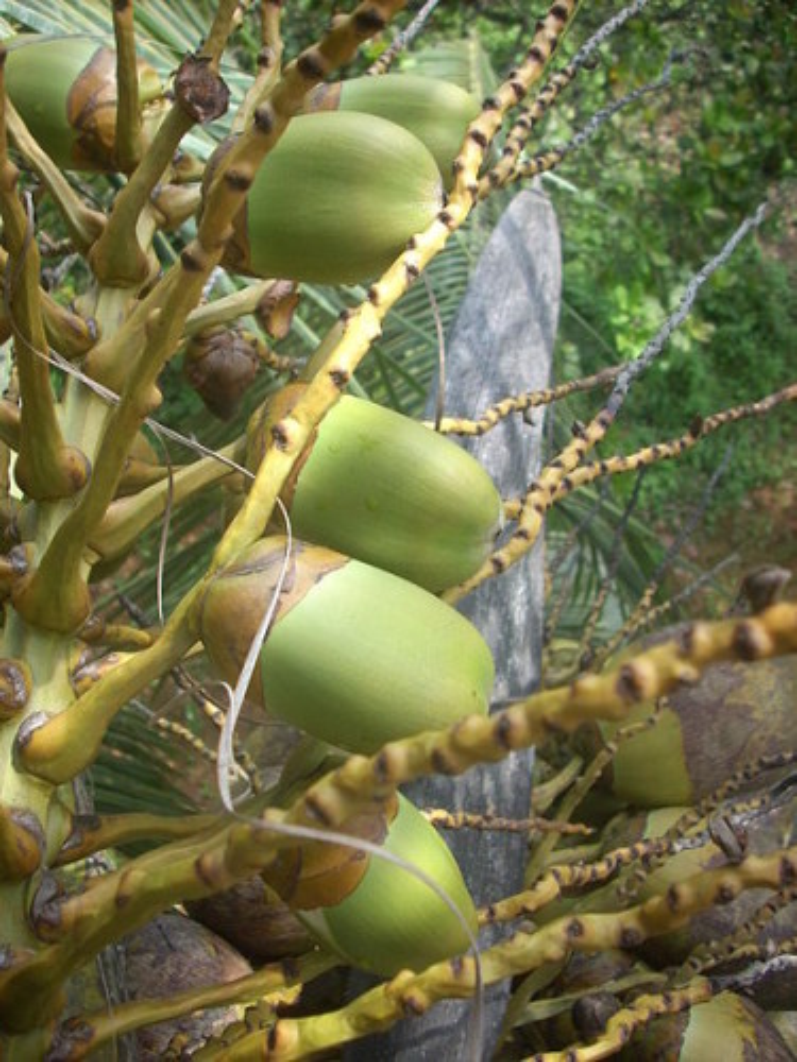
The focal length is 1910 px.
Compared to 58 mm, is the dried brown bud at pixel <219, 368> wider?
No

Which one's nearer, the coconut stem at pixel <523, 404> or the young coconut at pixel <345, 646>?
The young coconut

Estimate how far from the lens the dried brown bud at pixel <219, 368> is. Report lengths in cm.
78.3 cm

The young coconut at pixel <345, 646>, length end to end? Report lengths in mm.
91 mm

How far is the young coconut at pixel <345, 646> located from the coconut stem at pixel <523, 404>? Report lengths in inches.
6.1 in

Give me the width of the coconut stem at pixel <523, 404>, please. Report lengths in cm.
0.6 cm

